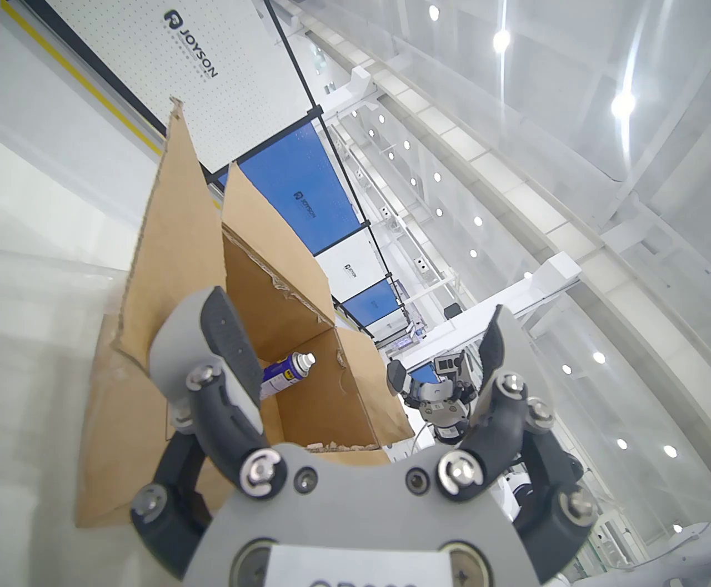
How far into the scene is the surface at (427, 270), counting from the camera? Round it. Answer: Approximately 8.3m
Check whether the distance from the camera to the surface at (601, 429) exceeds 4m. Answer: Yes
What's nearer the camera in this picture, the surface at (251, 225) or the surface at (161, 354)? Answer: The surface at (161, 354)
